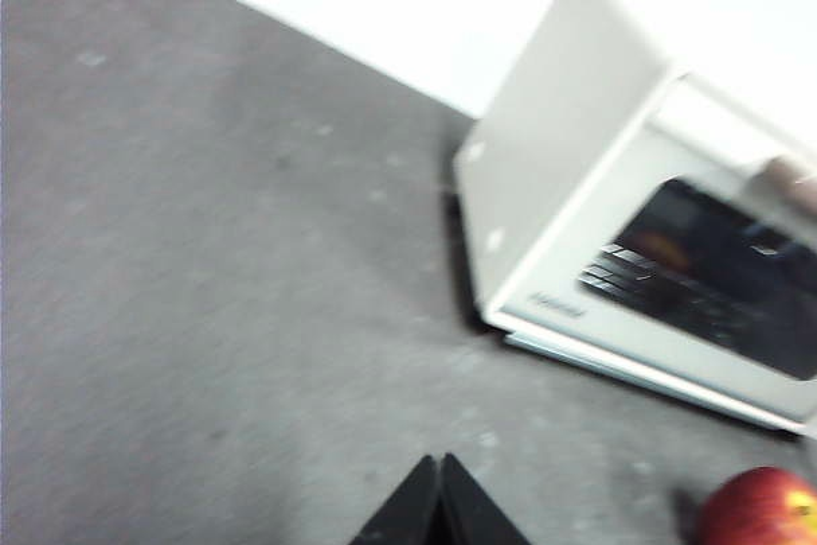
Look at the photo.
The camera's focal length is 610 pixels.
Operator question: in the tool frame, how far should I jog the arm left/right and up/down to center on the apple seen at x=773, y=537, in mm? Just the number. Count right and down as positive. [183, 158]
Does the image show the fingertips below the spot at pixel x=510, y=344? yes
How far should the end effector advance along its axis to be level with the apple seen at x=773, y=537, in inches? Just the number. 6.7
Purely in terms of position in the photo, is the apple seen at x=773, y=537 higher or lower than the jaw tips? lower
